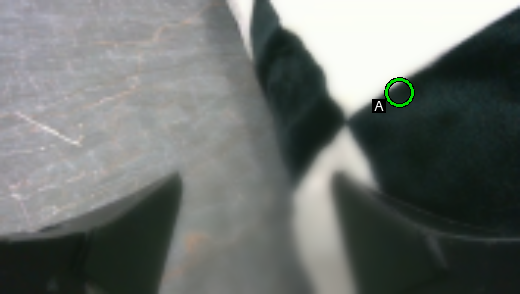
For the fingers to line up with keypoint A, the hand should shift 0.067 m right.
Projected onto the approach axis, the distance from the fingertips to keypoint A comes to 0.017 m.
